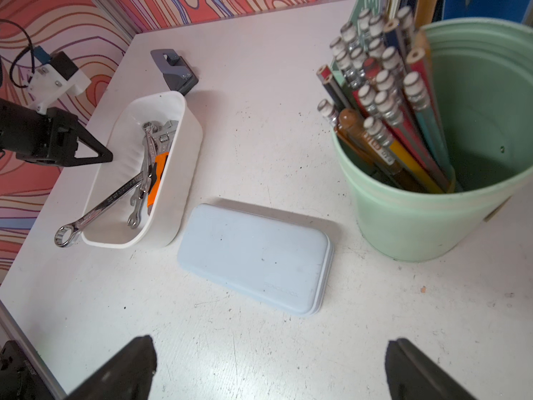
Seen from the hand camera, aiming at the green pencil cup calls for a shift up.
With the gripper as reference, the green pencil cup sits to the right.
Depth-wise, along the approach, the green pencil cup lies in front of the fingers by nine centimetres.
